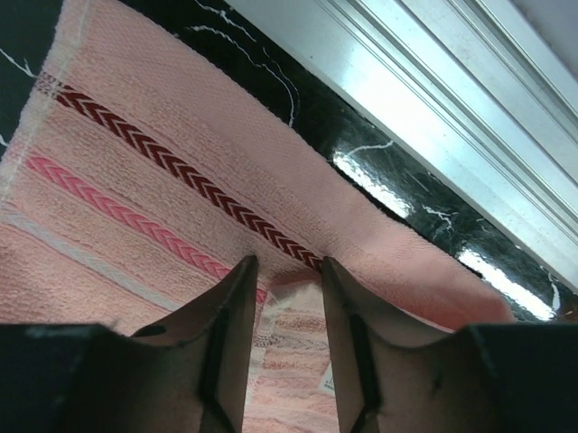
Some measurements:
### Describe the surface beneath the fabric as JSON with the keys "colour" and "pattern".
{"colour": "black", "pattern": "white marble-like veins"}

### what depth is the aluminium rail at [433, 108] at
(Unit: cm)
12.7 centimeters

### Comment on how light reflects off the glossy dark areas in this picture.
Bright white glare shows on the glossy dark areas near the metal rail.

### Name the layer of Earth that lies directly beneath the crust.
The mantle lies directly beneath Earth's crust.

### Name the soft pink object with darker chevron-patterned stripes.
It is a towel or similar piece of woven cloth.

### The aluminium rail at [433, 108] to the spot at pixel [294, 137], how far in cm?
5.1 centimeters

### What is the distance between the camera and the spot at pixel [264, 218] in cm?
14.2 centimeters

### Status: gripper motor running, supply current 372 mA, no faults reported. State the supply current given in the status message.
The supply current is 372 mA.

